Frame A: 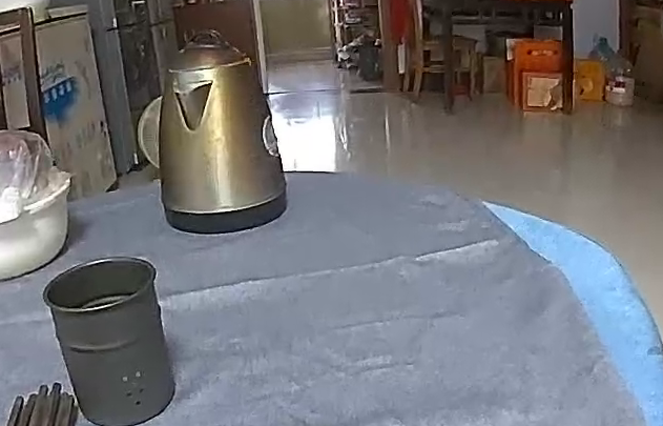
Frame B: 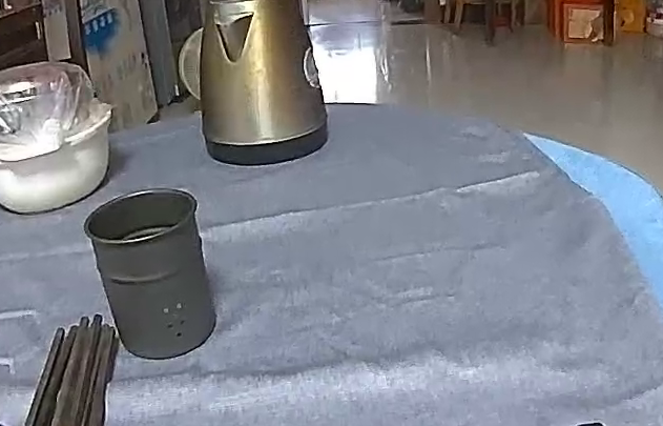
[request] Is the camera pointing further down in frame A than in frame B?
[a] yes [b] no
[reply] b
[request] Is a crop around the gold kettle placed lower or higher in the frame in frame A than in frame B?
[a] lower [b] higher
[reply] a
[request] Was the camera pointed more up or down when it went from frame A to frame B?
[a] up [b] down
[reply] b
